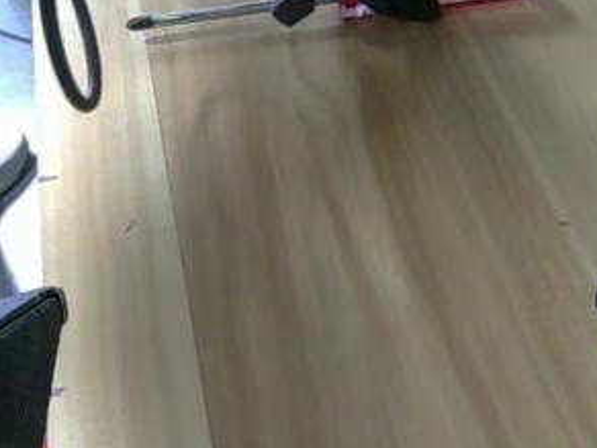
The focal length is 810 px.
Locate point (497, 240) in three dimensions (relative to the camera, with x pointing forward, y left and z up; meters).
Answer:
(0.281, -0.069, -0.006)

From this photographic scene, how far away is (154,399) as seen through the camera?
261mm

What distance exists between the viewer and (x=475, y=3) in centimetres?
35.5

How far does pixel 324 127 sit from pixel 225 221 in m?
0.06

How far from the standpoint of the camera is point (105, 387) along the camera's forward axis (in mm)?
265

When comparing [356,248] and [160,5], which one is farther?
[160,5]

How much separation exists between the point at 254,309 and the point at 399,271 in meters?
0.05

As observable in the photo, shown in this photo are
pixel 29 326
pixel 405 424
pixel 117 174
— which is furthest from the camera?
pixel 117 174

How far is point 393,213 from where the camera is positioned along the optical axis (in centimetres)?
29.2

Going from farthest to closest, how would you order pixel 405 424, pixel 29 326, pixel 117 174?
pixel 117 174 > pixel 405 424 > pixel 29 326

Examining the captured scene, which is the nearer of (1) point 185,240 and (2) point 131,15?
(1) point 185,240

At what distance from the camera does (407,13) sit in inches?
13.77

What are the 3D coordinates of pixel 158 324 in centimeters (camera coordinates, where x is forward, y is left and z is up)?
(27.7, 4.9, -3.5)

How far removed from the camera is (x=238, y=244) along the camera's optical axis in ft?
0.95

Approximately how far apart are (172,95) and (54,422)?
0.477 ft

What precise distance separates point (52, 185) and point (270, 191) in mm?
91

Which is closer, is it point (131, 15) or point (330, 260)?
point (330, 260)

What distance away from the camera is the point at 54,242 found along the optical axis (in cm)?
30.3

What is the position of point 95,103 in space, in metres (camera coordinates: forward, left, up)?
(0.333, 0.085, 0.050)

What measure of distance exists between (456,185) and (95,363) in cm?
14.4

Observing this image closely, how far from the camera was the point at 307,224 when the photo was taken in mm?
293

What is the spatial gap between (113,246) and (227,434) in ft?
0.29

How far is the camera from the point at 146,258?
293mm
